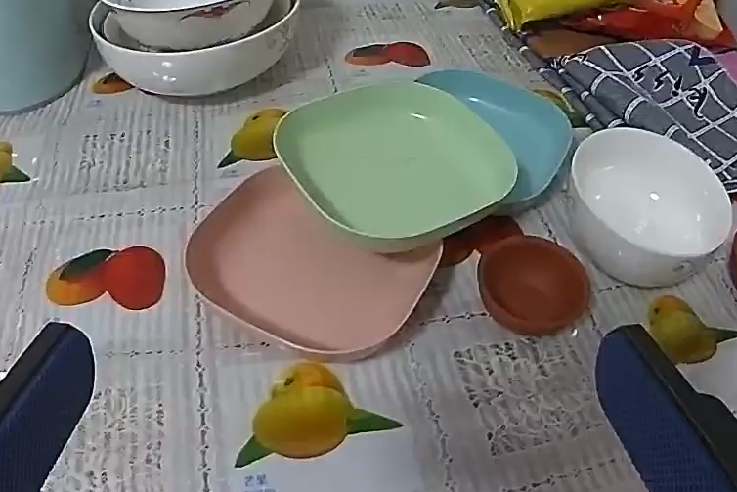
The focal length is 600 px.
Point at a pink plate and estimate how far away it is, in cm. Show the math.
Pixel: (260, 256)
Opposite edges: (203, 220), (408, 316)
Apparent size = sqrt((408 - 203)^2 + (316 - 220)^2) = 226 px
True size: about 14.0 cm
Distance = focal length * true size / apparent size = 600 * 14.0 / 226 = 37.2 cm
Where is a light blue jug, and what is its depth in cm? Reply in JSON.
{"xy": [16, 36], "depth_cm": 46.8}
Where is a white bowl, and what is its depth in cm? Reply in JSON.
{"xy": [651, 212], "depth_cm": 39.9}
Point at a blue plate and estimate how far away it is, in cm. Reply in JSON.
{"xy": [527, 119], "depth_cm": 48.2}
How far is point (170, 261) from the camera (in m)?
0.384
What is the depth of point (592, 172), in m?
0.402
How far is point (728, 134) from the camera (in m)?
0.455
